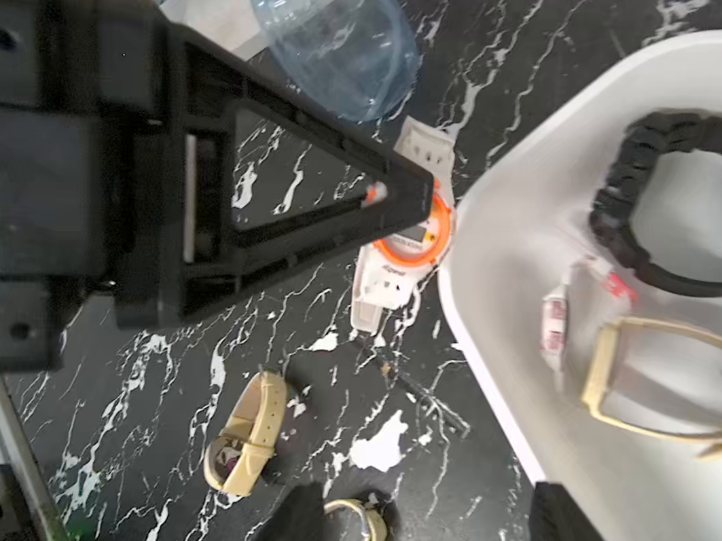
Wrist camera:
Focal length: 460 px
- Q: distance between the spot at [545, 170] and the spot at [163, 239], in cm?
- 17.1 centimetres.
- The spot at [308, 52] and the spot at [545, 170]: which is further from the camera?
- The spot at [308, 52].
- is the camera less than 80 centimetres away from the spot at [87, 455]
Reply YES or NO.
- YES.
- What's the range from the camera to the spot at [163, 239], in cm?
- 9.2 centimetres.
- In terms of distance to the camera, which is greater: the spot at [11, 435] or the spot at [9, 150]?
- The spot at [11, 435].
- I'm checking: the spot at [537, 492] further than 23 centimetres from the camera? Reply YES or NO.
- NO.
- Estimate the distance that separates the spot at [9, 150] and the spot at [537, 492]. (in cm)
- 11.2 centimetres.
- What's the spatial distance between the spot at [87, 455] and the spot at [11, 435], in cm?
- 11.7 centimetres.
